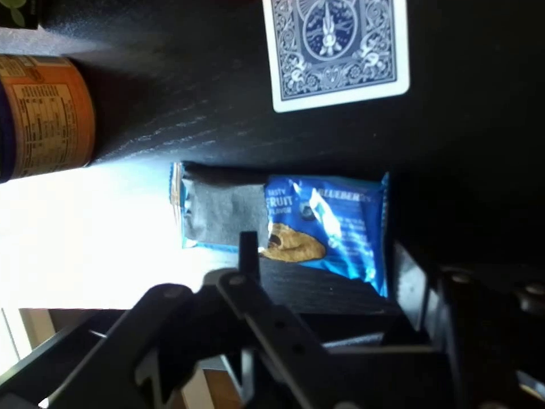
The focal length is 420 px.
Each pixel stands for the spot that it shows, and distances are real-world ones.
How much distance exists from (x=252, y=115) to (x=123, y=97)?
0.333 ft

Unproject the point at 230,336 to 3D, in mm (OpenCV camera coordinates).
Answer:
(-12, 38, 120)

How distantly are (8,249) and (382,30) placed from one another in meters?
0.432

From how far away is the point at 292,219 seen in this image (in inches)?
7.17

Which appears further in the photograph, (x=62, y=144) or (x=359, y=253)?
(x=62, y=144)

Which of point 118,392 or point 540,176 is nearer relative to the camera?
point 118,392

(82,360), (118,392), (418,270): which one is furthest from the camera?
(82,360)

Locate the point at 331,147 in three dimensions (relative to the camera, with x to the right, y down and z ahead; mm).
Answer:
(25, -24, 180)

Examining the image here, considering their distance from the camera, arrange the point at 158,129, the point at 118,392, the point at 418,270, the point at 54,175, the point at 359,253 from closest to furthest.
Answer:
the point at 118,392 → the point at 418,270 → the point at 359,253 → the point at 158,129 → the point at 54,175

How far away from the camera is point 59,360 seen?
38.6cm

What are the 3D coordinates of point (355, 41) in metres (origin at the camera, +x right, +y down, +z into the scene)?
(0.032, -0.063, 0.163)

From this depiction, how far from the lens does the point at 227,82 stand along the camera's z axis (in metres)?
0.203

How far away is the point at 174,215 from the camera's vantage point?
251 mm

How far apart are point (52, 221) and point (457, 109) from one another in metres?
0.329

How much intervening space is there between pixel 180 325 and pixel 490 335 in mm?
73

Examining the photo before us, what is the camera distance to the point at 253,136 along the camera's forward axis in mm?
202

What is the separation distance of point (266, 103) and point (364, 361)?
13.1cm

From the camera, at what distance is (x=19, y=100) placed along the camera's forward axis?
0.799 ft

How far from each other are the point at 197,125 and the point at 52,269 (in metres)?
0.245

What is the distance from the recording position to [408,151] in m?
0.161

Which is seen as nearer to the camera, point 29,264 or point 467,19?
point 467,19

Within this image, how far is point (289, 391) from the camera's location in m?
0.079

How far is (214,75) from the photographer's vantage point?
207 mm
